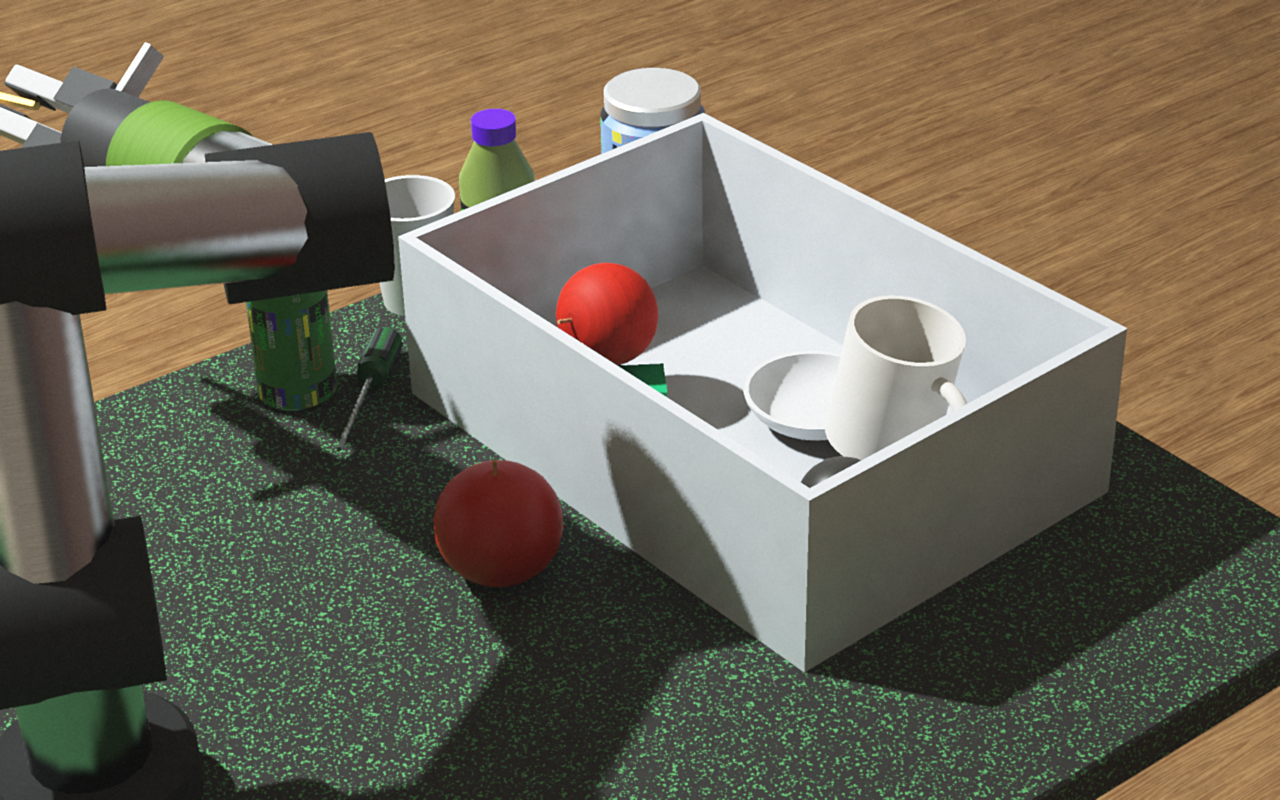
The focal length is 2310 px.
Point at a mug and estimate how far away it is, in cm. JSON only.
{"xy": [889, 386], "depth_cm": 138.3}
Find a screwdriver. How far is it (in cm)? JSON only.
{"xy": [374, 367], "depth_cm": 153.7}
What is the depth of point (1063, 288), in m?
3.265
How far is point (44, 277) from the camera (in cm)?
107.8
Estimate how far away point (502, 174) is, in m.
1.564
